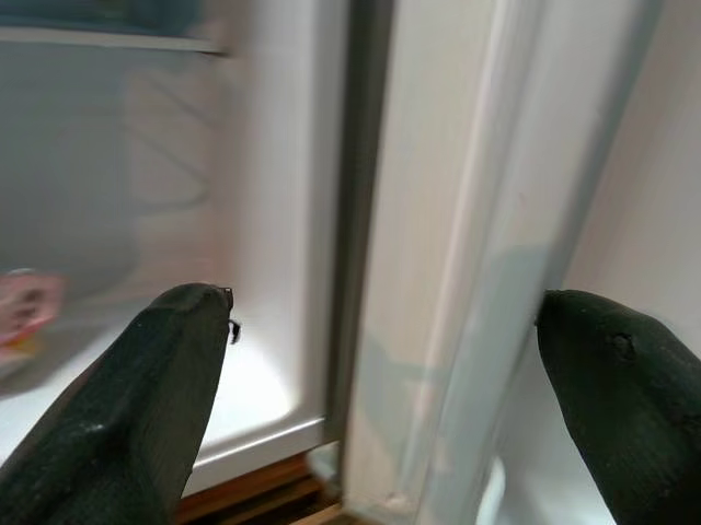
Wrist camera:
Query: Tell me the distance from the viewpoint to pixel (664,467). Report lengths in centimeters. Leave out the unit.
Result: 6.1
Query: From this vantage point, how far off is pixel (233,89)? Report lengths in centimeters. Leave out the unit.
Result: 27.0
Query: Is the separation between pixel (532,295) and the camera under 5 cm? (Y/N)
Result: N
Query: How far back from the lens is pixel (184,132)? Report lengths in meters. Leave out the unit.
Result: 0.349
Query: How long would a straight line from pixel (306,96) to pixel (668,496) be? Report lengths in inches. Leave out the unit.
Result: 6.9
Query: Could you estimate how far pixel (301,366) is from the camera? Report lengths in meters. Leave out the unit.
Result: 0.251
